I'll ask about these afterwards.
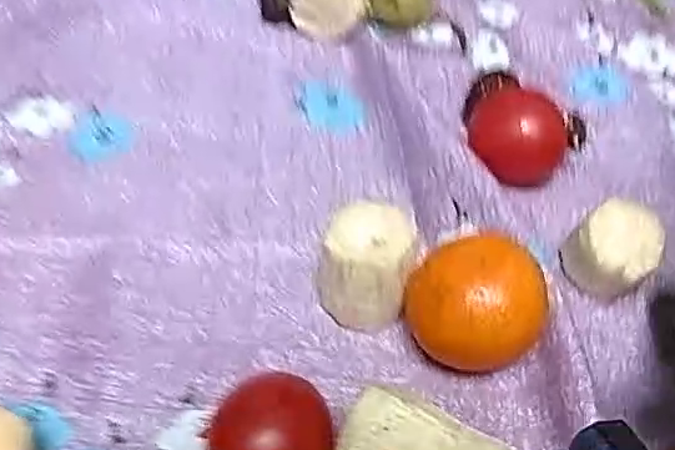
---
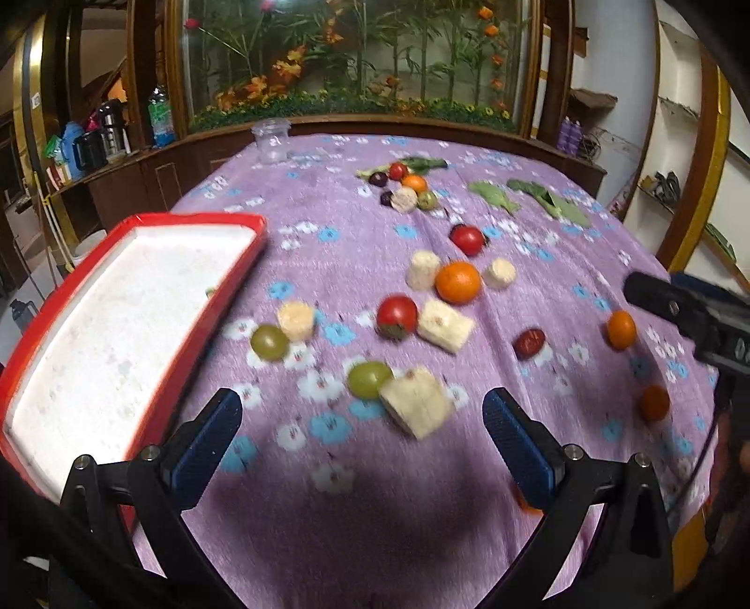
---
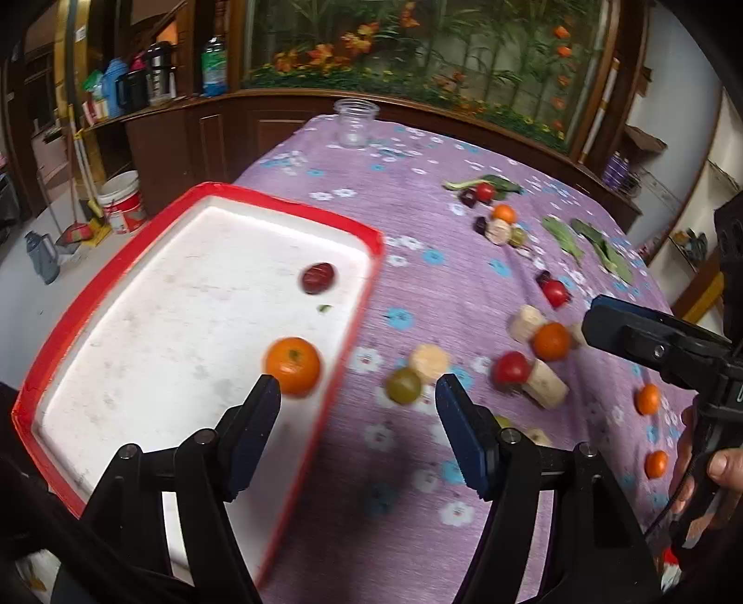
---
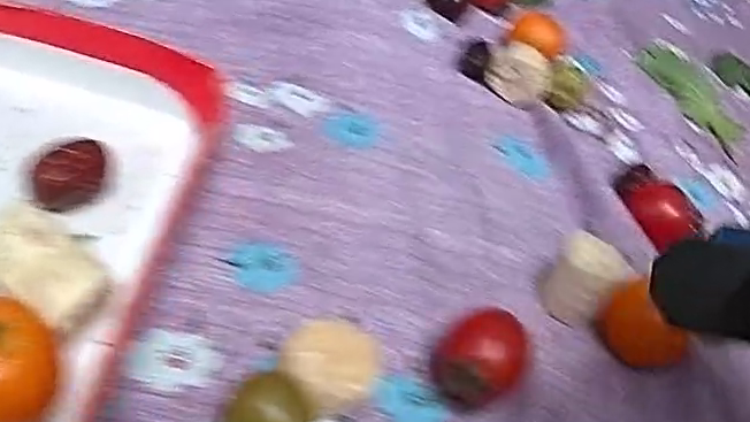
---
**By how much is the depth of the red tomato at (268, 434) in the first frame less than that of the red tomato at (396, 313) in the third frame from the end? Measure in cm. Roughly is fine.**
3

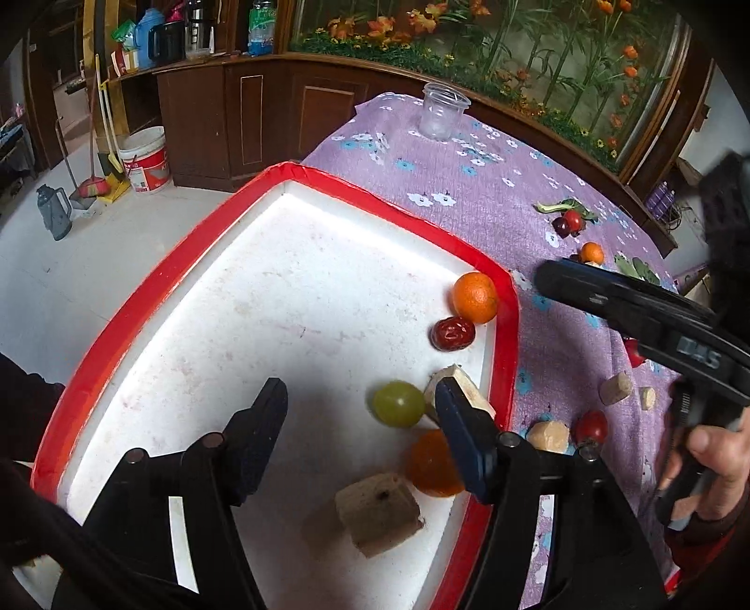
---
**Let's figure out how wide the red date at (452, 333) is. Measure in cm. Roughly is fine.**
2

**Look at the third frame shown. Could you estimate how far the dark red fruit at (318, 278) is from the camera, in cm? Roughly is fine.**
22

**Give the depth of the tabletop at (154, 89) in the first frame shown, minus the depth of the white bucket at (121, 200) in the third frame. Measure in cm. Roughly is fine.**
-86

